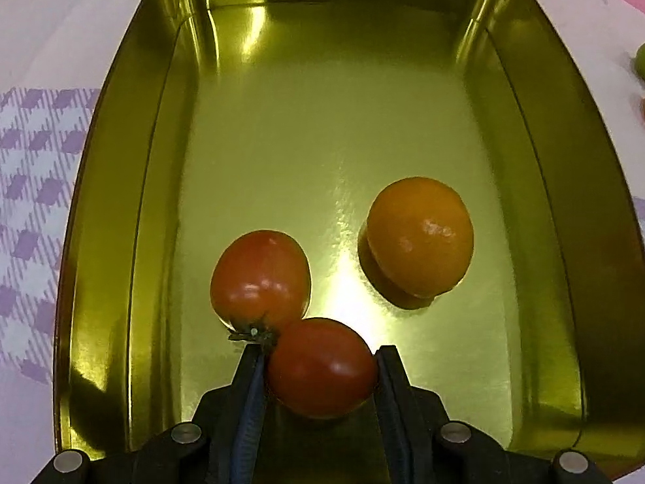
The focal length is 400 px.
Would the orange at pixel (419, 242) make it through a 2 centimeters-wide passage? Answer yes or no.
no

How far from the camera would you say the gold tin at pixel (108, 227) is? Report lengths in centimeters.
11.9 centimeters.

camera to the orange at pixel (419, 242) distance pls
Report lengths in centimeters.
Roughly 12.0 centimeters.

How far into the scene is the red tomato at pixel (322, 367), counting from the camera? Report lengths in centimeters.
Somewhere near 10.6 centimeters.

